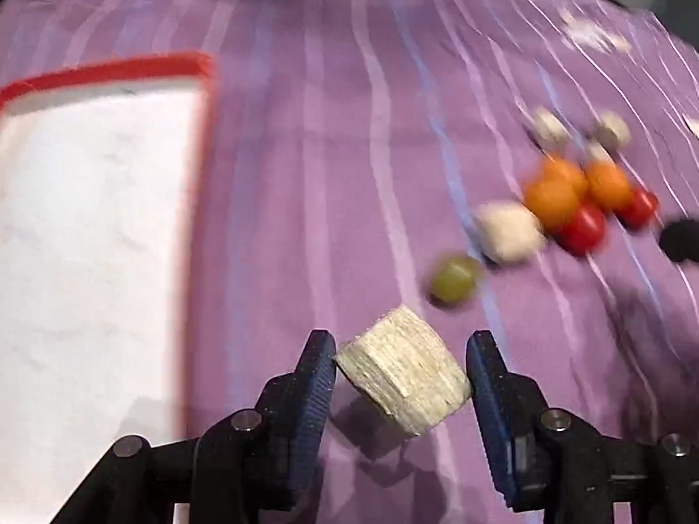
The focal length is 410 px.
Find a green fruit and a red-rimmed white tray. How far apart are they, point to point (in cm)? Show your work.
Green fruit: pixel (457, 275), depth: about 19.8 cm
Red-rimmed white tray: pixel (72, 227), depth: about 18.1 cm
Gap across the image: about 21.9 cm
Depth gap = 19.8 - 18.1 = 1.7 cm
Total distance = sqrt(gap across the image^2 + depth gap^2) = sqrt(21.9^2 + 1.7^2) = 22.0 cm
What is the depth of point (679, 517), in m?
0.043
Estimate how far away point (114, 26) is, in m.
0.256
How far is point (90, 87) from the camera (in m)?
0.227
